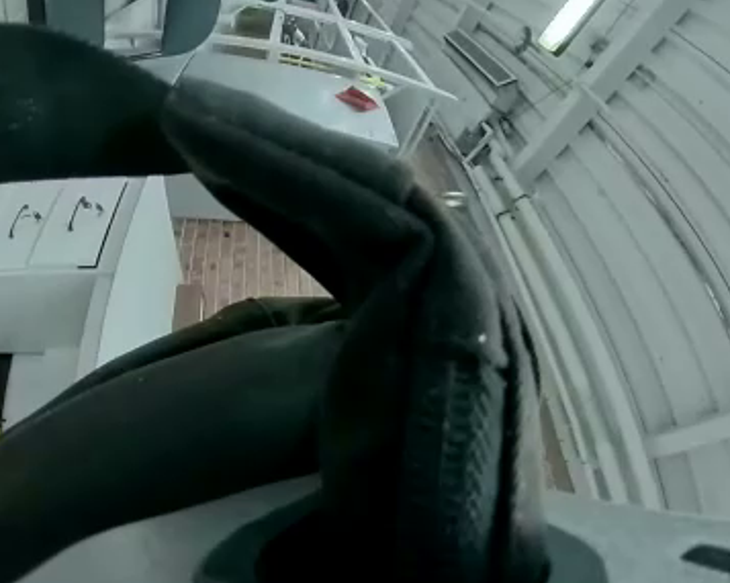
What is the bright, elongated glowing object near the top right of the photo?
A ceiling light
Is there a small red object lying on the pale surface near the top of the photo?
Yes, a small red object is lying there.
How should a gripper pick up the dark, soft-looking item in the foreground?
Pinch a fold of it firmly and lift slowly so it doesn't slip or snag.
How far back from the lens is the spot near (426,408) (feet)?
0.2 feet
